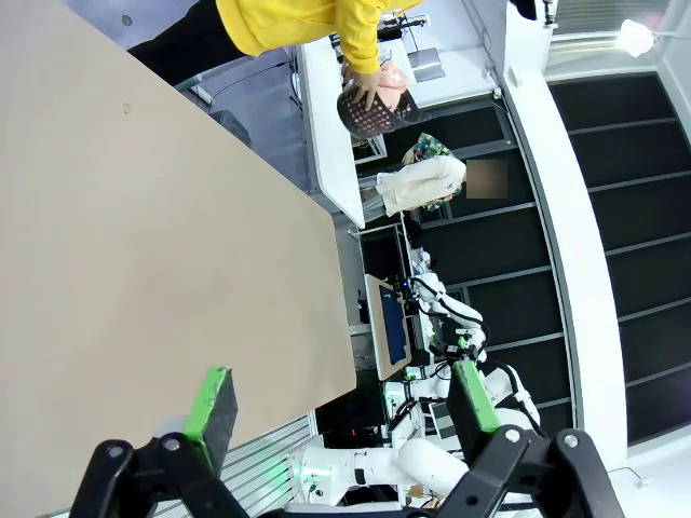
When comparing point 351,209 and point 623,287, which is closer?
point 351,209

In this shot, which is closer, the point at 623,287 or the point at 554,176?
the point at 623,287

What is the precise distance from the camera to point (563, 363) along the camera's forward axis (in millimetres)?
3494

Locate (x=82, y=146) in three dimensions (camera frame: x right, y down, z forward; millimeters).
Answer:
(-316, -144, 384)

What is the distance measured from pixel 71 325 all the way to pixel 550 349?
160.84 inches

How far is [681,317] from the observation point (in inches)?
117.15

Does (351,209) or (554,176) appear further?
(554,176)

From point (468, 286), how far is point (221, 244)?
143.09 inches

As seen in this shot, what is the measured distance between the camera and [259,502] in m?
0.80

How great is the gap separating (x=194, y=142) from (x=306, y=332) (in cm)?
51.2

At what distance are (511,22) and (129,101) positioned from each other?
3823 mm

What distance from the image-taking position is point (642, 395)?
9.958ft

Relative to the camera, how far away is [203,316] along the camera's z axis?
22.53 inches

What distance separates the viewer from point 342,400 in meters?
2.08

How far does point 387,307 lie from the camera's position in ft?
7.81

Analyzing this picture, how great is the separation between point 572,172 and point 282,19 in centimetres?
371.1

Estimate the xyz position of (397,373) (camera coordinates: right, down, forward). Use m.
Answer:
(0.342, 0.701, 2.459)

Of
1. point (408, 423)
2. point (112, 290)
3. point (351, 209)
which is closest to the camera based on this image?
point (112, 290)

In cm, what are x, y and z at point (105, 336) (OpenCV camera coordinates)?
(-27.2, 8.0, 38.3)

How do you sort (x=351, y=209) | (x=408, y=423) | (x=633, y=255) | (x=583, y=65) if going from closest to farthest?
(x=351, y=209) < (x=408, y=423) < (x=633, y=255) < (x=583, y=65)

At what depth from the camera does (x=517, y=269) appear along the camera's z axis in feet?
12.46

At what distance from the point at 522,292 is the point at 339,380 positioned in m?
3.25

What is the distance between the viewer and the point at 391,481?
94.9 cm
